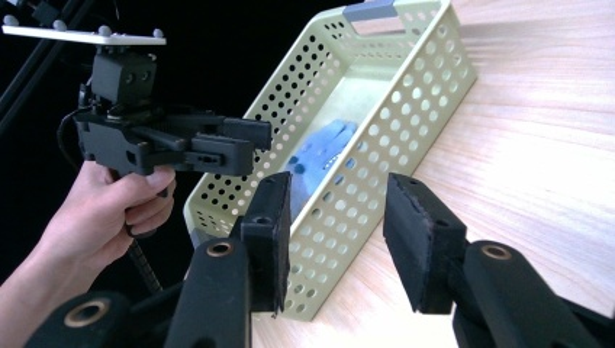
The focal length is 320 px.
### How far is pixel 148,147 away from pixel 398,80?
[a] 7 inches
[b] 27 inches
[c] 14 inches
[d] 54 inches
[a]

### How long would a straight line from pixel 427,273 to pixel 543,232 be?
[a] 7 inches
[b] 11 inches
[a]

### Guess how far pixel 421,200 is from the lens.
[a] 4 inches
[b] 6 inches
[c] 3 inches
[c]

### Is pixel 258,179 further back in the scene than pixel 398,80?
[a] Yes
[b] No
[a]

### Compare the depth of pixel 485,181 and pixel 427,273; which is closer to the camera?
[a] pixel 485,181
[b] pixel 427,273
[b]

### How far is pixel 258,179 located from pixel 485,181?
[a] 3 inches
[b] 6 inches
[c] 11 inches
[c]

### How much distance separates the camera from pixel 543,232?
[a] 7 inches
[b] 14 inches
[a]

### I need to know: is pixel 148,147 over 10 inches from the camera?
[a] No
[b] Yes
[a]

